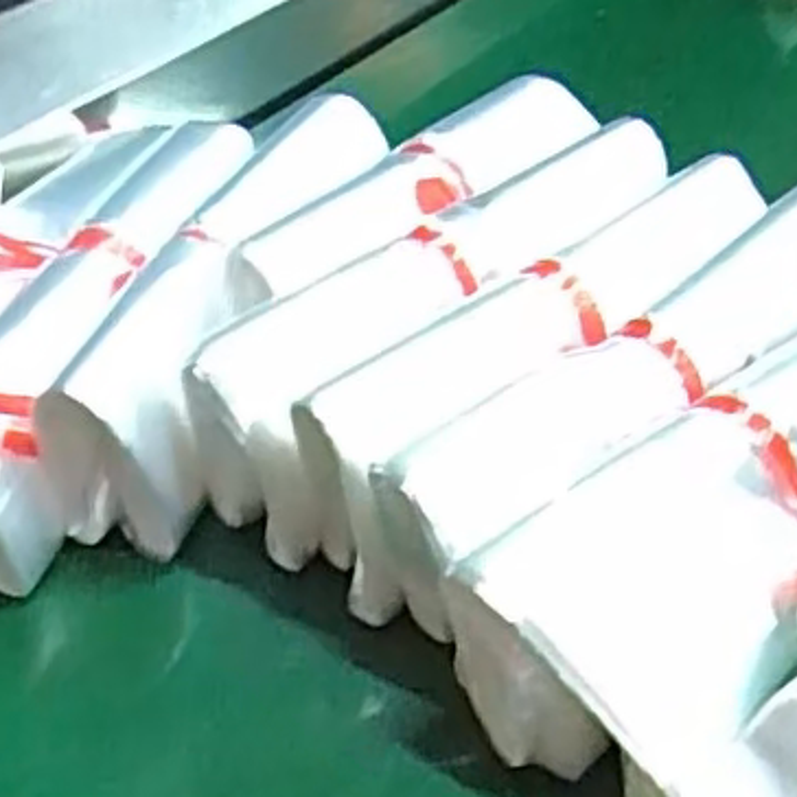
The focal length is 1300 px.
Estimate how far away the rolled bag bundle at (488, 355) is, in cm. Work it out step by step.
Endpoints: (307, 523), (735, 157)
True size ≈ 18.7 cm
Size in the image = √((735 - 307)² + (523 - 157)²) = 563 px
Distance = focal length × true size / size in the image = 1300 × 18.7 / 563 = 43.2 cm
